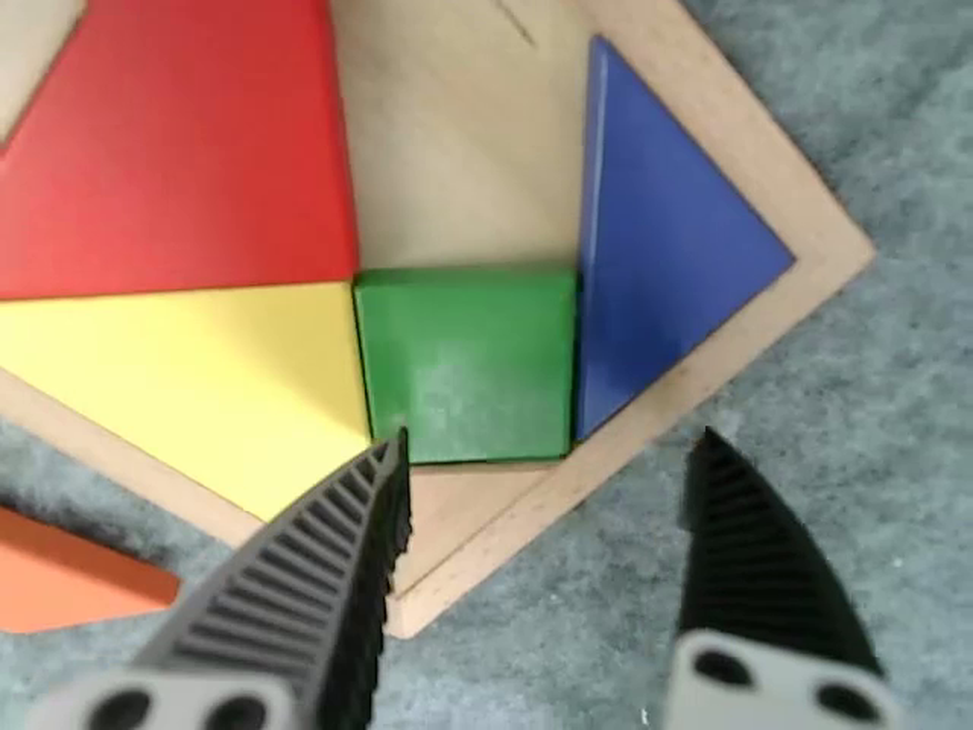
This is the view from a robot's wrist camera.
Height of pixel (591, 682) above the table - 0 millimeters
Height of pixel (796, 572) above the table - 53 millimeters
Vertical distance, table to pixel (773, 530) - 45 millimeters
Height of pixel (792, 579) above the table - 55 millimeters
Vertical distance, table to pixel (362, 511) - 36 millimeters
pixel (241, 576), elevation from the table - 48 millimeters
